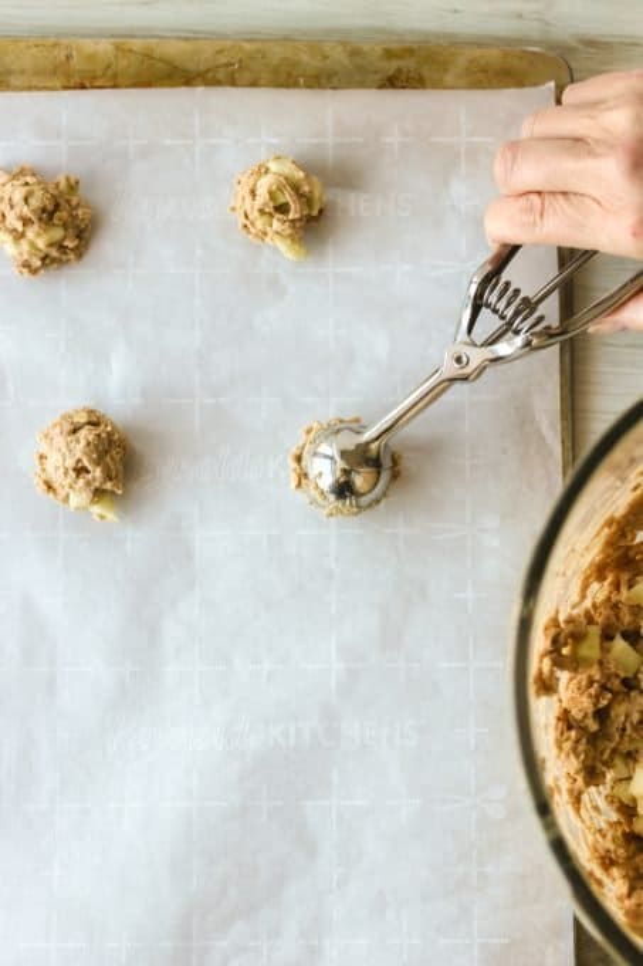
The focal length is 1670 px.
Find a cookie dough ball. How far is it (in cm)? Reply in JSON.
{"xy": [81, 462], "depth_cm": 65.1}
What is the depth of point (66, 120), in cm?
67.1
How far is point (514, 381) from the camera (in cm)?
67.2
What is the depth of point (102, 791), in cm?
66.5
